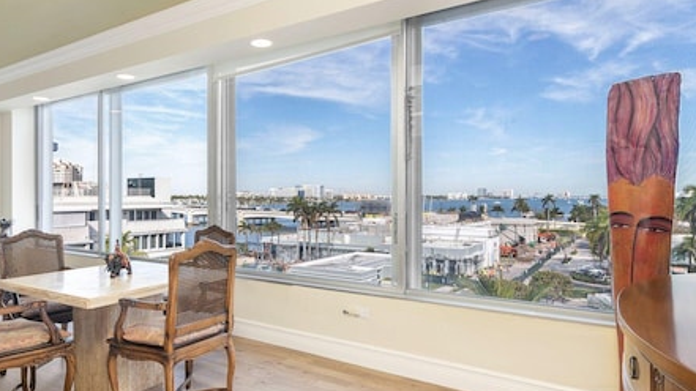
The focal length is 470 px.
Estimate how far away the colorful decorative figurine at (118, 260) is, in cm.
305.7
